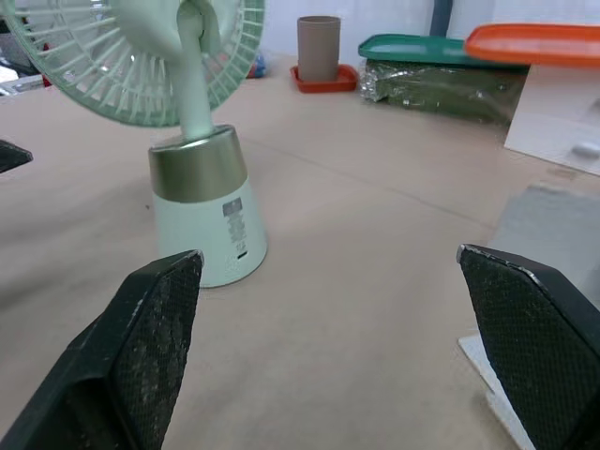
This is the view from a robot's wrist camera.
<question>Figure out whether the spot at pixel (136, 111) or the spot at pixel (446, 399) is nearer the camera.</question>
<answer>The spot at pixel (446, 399).</answer>
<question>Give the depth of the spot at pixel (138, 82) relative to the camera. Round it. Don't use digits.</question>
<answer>Twenty-one centimetres.</answer>
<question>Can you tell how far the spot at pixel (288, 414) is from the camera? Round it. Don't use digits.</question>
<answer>Seventeen centimetres.</answer>
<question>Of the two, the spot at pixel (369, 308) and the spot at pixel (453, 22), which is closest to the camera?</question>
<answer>The spot at pixel (369, 308).</answer>
